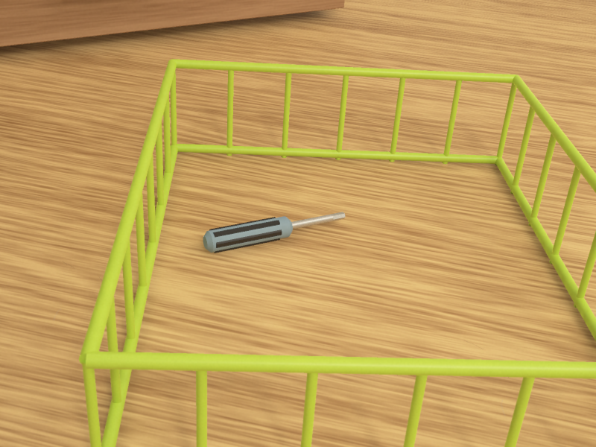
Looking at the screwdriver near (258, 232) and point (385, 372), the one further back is the screwdriver near (258, 232).
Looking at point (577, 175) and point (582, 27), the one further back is point (582, 27).
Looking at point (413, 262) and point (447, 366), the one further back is point (413, 262).
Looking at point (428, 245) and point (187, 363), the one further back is point (428, 245).
